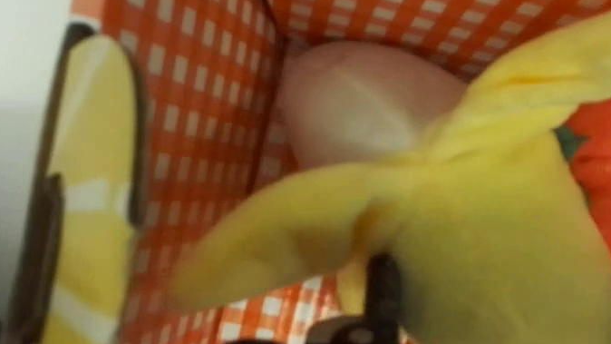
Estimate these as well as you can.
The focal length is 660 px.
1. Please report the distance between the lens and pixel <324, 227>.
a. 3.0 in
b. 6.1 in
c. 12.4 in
b
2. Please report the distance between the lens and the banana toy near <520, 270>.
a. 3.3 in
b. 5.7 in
b
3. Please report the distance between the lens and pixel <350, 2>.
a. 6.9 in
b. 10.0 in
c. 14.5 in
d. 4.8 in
a
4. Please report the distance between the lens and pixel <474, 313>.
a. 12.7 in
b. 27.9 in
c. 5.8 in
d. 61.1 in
c
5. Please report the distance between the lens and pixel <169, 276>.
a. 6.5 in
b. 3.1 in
a
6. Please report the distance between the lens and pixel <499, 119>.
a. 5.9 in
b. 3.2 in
a
